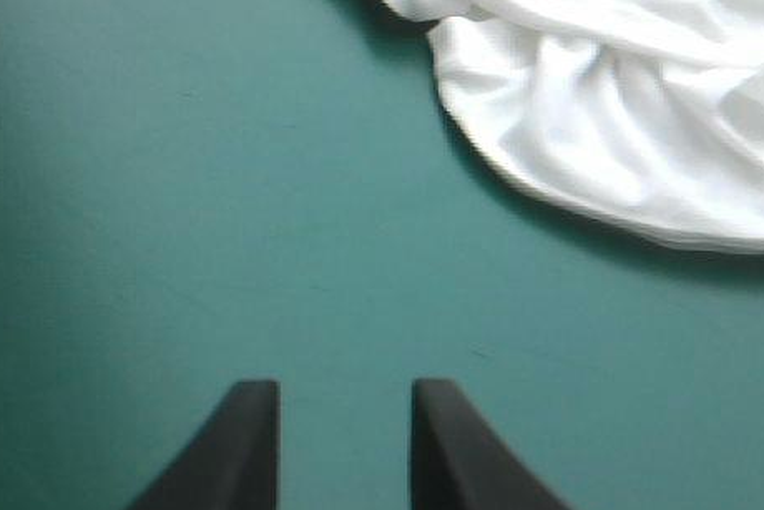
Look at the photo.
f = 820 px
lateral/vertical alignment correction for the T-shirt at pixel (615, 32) 10.5cm right, 2.8cm up
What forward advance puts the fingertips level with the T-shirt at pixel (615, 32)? 22.0cm
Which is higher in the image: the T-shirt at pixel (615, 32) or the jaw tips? the T-shirt at pixel (615, 32)
